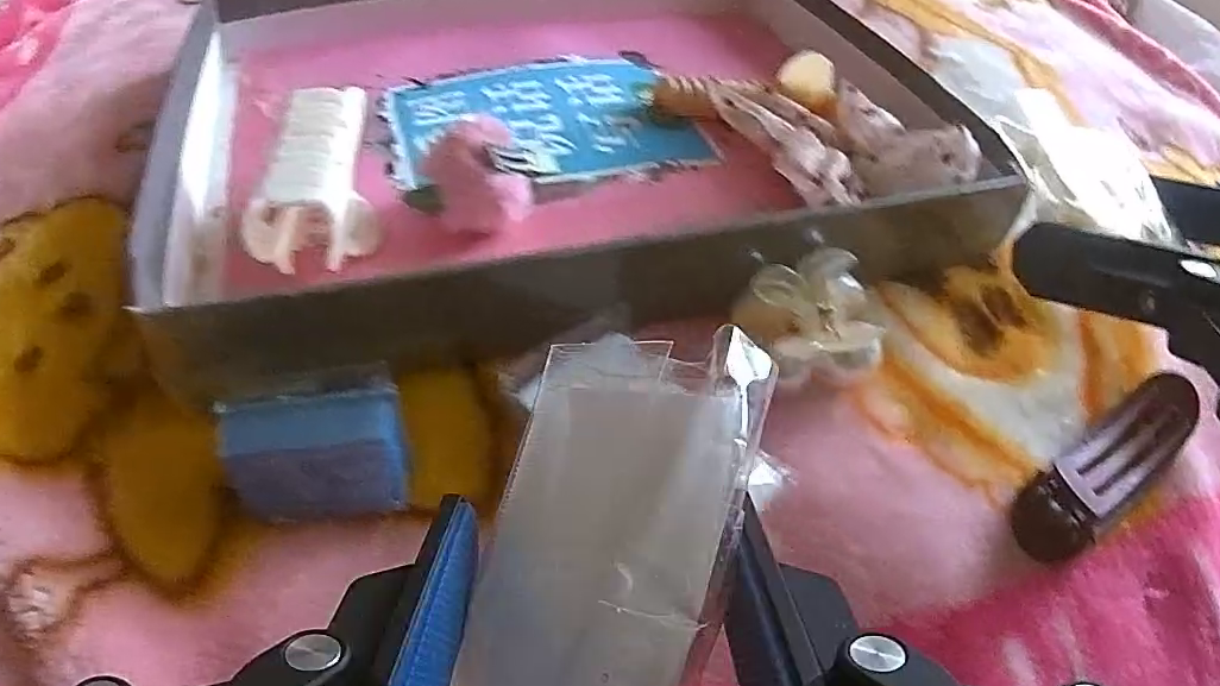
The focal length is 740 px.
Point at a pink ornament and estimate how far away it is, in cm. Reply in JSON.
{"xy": [482, 201], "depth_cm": 21.5}
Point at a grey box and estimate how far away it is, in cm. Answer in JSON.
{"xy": [218, 351], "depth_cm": 16.3}
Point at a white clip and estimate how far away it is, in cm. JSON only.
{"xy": [303, 201], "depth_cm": 17.9}
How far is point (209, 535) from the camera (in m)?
0.163
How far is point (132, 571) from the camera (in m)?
0.151
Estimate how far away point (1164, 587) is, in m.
0.177
